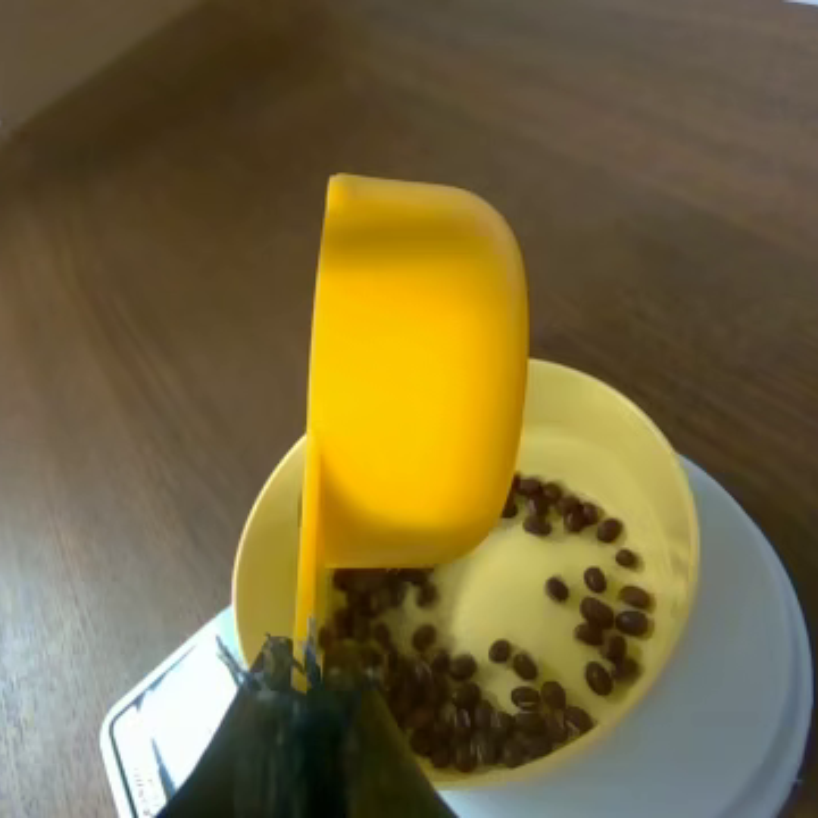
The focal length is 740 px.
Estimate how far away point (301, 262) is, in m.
0.438
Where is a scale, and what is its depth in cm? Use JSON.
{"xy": [700, 757], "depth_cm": 17.6}
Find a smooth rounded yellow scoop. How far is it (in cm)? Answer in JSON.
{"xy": [419, 344], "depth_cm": 10.3}
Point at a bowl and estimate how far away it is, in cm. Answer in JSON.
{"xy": [594, 446], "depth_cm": 20.6}
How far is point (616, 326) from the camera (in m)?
0.314
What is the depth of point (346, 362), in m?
0.103
